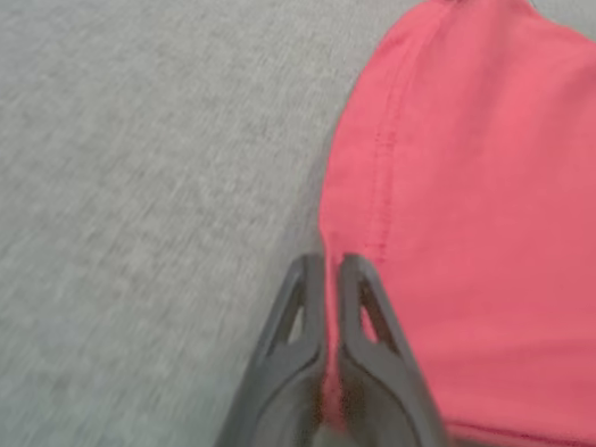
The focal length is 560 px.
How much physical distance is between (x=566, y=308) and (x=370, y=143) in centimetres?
6.7

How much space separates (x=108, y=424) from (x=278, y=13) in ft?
0.540

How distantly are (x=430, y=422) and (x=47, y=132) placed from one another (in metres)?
0.113

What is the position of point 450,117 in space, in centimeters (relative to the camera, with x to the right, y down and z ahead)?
(4.9, -3.4, 17.7)

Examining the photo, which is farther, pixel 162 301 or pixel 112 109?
pixel 112 109

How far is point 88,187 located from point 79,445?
0.193 feet

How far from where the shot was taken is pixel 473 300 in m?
0.130

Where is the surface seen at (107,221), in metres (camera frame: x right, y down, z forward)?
(-0.042, -0.001, 0.125)

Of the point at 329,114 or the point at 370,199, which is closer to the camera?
the point at 370,199

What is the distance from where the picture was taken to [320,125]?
0.170m

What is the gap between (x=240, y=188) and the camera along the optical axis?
0.469ft

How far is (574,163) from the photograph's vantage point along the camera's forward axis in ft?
0.593

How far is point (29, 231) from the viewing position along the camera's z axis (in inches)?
4.64

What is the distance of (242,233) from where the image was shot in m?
0.133

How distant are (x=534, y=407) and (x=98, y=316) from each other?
0.297 feet

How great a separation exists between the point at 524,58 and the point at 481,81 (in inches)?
1.87

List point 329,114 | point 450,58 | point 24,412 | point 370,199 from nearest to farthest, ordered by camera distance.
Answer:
point 24,412, point 370,199, point 329,114, point 450,58

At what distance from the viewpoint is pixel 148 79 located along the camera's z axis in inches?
6.36

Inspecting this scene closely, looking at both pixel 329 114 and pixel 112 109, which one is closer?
pixel 112 109

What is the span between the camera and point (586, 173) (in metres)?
0.178

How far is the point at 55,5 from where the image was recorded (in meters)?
0.174

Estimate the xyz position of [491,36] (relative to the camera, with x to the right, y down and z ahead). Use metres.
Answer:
(0.078, -0.075, 0.221)

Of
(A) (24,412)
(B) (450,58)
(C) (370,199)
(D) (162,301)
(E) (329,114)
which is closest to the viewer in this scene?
(A) (24,412)
